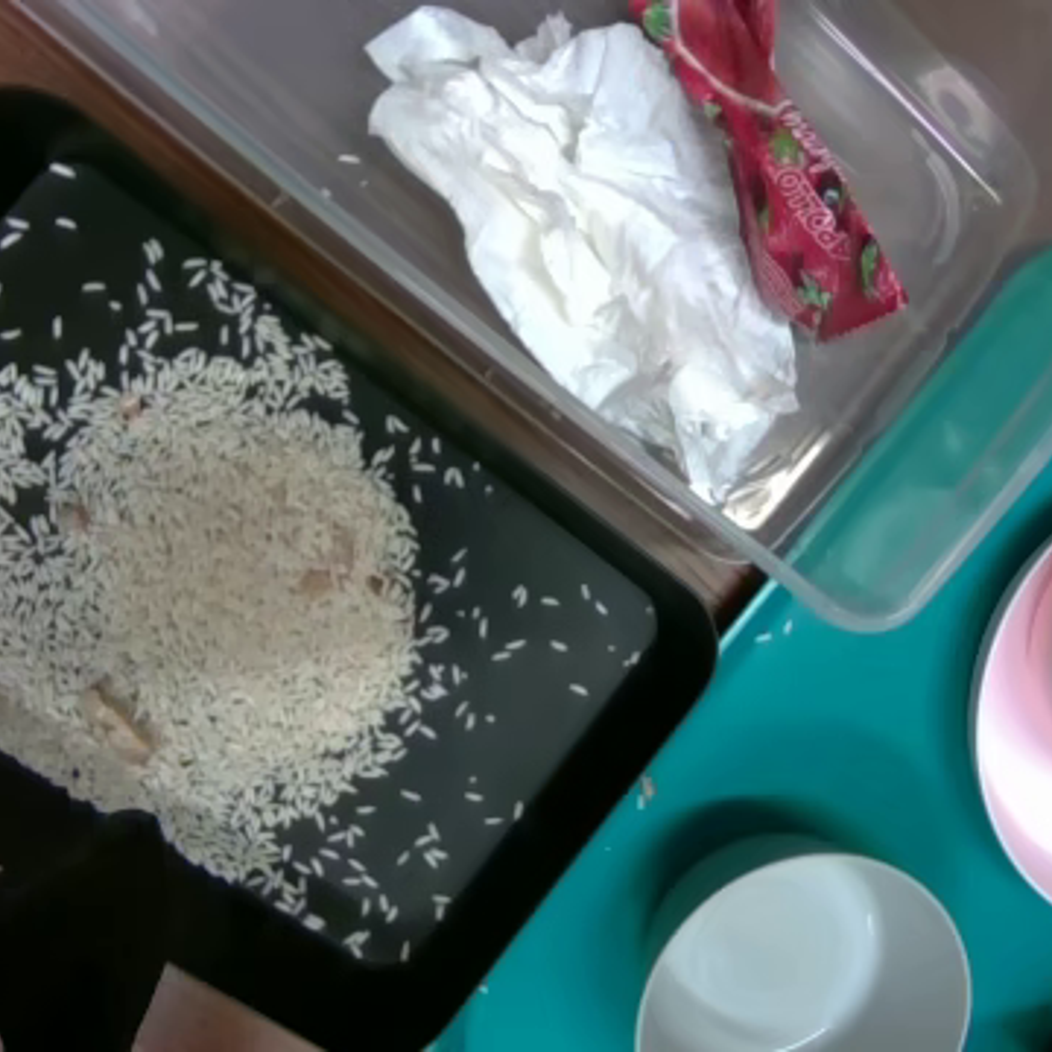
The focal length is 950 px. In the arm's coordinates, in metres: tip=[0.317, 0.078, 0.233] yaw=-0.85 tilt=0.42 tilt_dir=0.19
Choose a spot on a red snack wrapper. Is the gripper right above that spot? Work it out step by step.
Red snack wrapper: pixel (819, 264)
Where the gripper would land: (473, 560)
Error right in the picture ≈ 0.101 m
Error up in the picture ≈ 0.097 m
Picture right, in the arm's axes = (cos(yaw), sin(yaw)) = (cos(-0.85), sin(-0.85)) = (0.660, -0.751)
Picture up, in the arm's axes = (-sin(yaw), cos(yaw)) = (0.751, 0.660)
Move = error right × picture right + error up × picture up = 0.101 × (0.660, -0.751) + 0.097 × (0.751, 0.660) = (0.140, -0.012) m
New position = tip + move = (0.317, 0.078) + (0.140, -0.012) = (0.457, 0.066) m
Distance to move = √(0.140² + (-0.012)²) = 0.141 m
Lined up (within 0.02 m)? 0.141 ≥ 0.02, so no
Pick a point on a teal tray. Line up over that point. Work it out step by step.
Teal tray: pixel (787, 758)
Where the gripper would land: (473, 560)
Error right in the picture ≈ 0.117 m
Error up in the picture ≈ -0.077 m
Picture right, in the arm's axes = (cos(yaw), sin(yaw)) = (cos(-0.85), sin(-0.85)) = (0.660, -0.751)
Picture up, in the arm's axes = (-sin(yaw), cos(yaw)) = (0.751, 0.660)
Move = error right × picture right + error up × picture up = 0.117 × (0.660, -0.751) + (-0.077) × (0.751, 0.660) = (0.019, -0.139) m
New position = tip + move = (0.317, 0.078) + (0.019, -0.139) = (0.336, -0.061) m
Distance to move = √(0.019² + (-0.139)²) = 0.140 m
Lined up before moving (within 0.02 m)? 0.140 ≥ 0.02, so no
